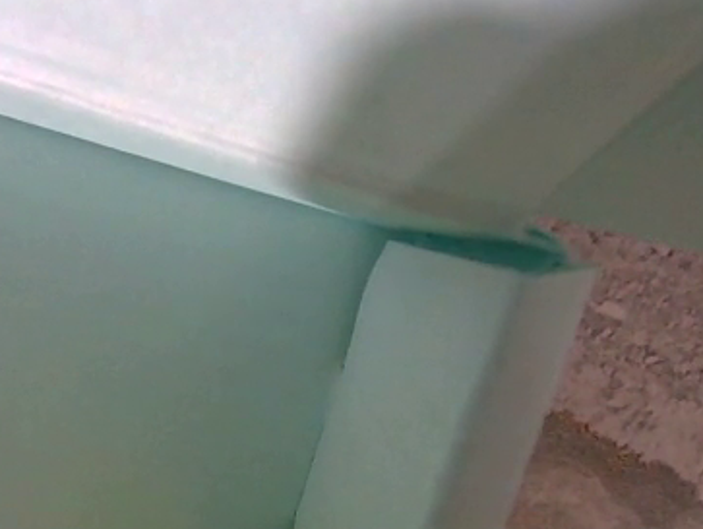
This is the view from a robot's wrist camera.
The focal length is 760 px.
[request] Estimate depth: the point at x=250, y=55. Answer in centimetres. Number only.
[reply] 8.4
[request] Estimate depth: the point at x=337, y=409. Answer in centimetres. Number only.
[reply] 8.4
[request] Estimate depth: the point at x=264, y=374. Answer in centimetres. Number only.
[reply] 8.7
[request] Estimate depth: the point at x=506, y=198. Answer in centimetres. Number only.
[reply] 9.0
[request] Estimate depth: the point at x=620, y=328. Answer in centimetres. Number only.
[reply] 9.4
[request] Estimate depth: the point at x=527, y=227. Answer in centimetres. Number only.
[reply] 9.0
